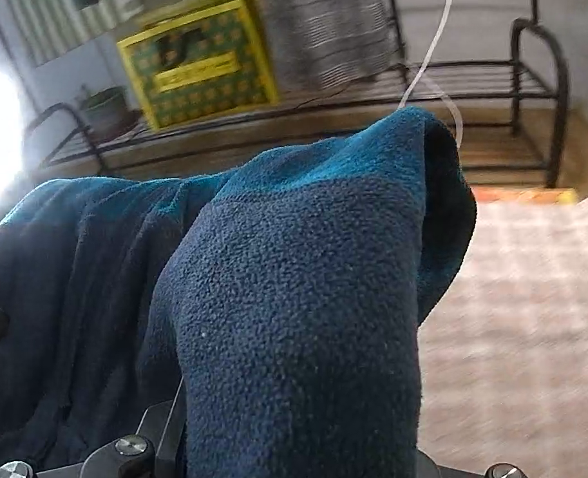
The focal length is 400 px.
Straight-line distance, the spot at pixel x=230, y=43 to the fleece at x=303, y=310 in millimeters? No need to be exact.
Around 854 millimeters.
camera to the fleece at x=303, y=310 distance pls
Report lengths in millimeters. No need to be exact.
Its depth is about 65 millimeters.
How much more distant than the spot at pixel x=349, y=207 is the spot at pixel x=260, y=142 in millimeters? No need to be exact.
My estimate is 1166 millimeters.
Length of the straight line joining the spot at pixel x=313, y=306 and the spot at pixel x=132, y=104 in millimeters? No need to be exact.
1179 millimeters
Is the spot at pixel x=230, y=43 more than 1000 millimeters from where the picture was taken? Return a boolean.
False
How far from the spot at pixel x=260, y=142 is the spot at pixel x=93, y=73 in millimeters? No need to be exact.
Roughly 570 millimeters in a straight line.
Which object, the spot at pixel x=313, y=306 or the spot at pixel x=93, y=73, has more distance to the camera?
The spot at pixel x=93, y=73 is farther.
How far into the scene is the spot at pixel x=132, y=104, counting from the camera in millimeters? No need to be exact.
The spot at pixel x=132, y=104 sits about 1062 millimeters away.
